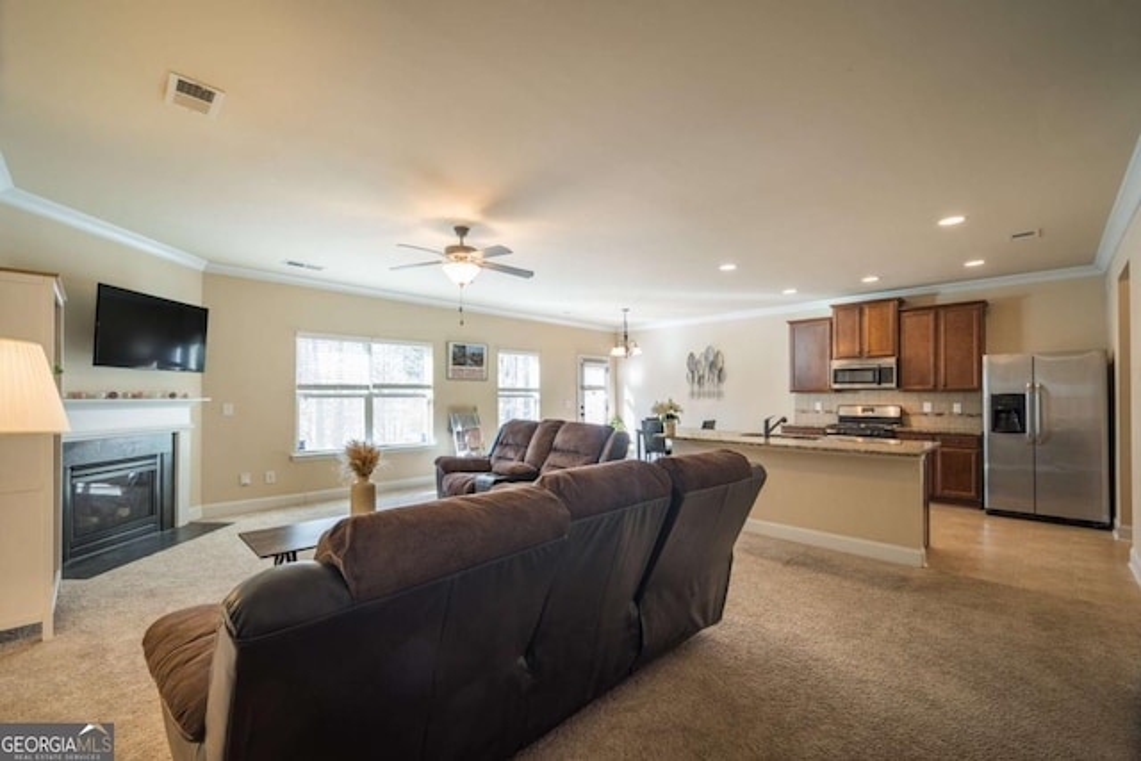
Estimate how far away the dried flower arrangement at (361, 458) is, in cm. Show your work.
Endpoints: (361, 440), (361, 481)
Real size: about 25.7 cm
Size in the image = 481 - 440 = 41 px
Focal length: about 510 px
Distance = focal length * real size / size in the image = 510 * 25.7 / 41 = 319.7 cm
